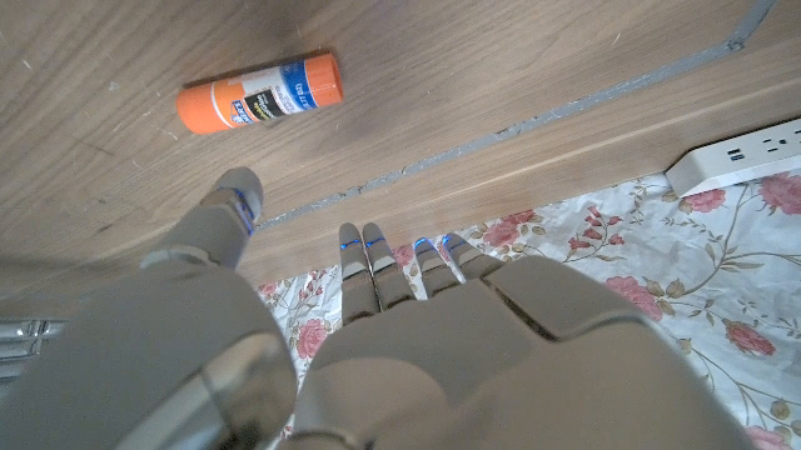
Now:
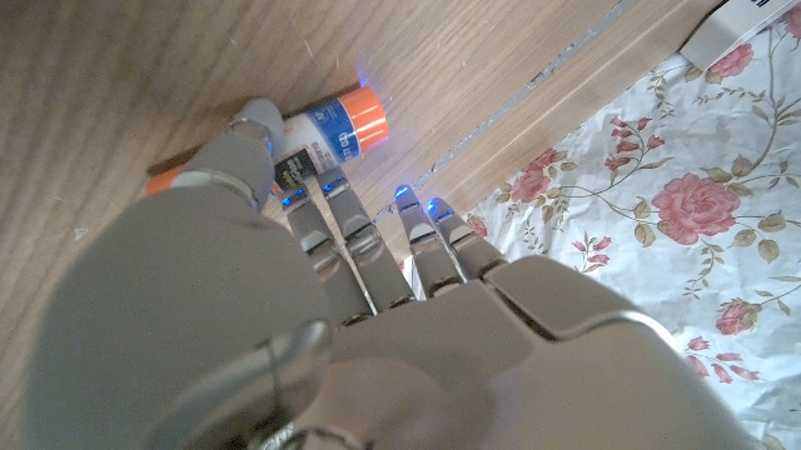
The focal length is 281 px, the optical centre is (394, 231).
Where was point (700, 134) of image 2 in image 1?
[654, 249]
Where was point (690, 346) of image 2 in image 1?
hidden
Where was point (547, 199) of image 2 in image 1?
[511, 250]
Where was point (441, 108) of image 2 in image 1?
[408, 119]
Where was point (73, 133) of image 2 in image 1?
[131, 19]
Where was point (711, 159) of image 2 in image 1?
[655, 273]
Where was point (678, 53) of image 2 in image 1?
[664, 174]
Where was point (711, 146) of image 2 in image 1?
[659, 263]
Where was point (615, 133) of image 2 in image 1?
[588, 219]
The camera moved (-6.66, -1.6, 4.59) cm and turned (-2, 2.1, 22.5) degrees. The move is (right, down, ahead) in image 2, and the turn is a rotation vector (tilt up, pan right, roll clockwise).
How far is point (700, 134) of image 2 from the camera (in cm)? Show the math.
In image 1: (654, 249)
Lens distortion: small
Corrected for the turn = (654, 249) rotated by (2, -2.1, -22.5) degrees = (623, 143)
Parallax in x = 623 - 700 = -77 px
Pixels from centre = 623 - 394 = 229 px
Depth = (focal length * move right - pixels from centre * move ahead) / parallax = (281 * (-6.66) - 229 * 4.59) / (-77) = (-1871.46 - 1051.11) / (-77) = -2922.57 / (-77) = 38.0 cm
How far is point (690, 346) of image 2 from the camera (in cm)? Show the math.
In image 1: hidden, so can't triangulate
Depth by eye ≈ 35.7 cm
